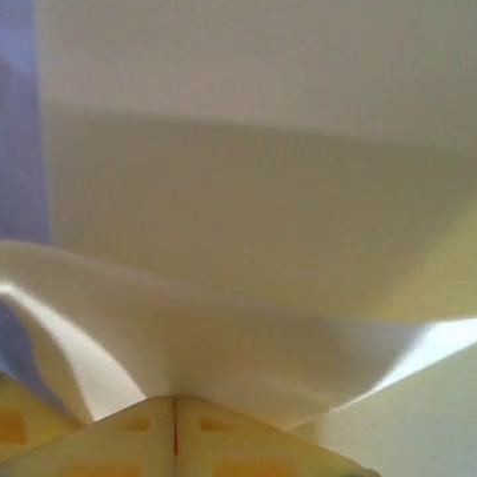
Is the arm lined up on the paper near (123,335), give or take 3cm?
Yes.
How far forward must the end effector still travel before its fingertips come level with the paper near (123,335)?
~12mm.
